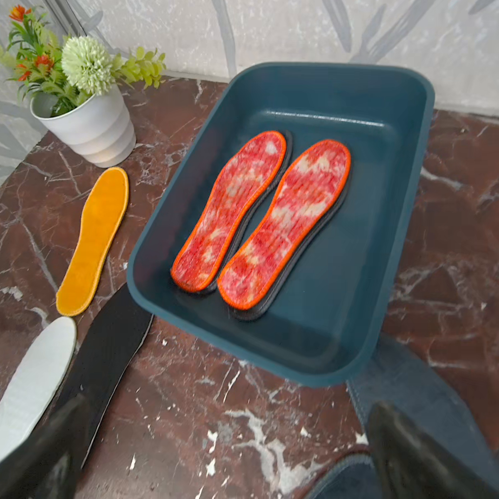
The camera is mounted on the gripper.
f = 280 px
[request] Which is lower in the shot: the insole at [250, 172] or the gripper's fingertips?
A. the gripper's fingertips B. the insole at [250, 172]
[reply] A. the gripper's fingertips
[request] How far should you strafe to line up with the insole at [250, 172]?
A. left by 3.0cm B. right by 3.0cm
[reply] B. right by 3.0cm
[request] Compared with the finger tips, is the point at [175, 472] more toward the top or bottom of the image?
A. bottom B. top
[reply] A. bottom
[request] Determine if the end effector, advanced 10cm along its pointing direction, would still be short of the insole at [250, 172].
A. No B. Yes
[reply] B. Yes
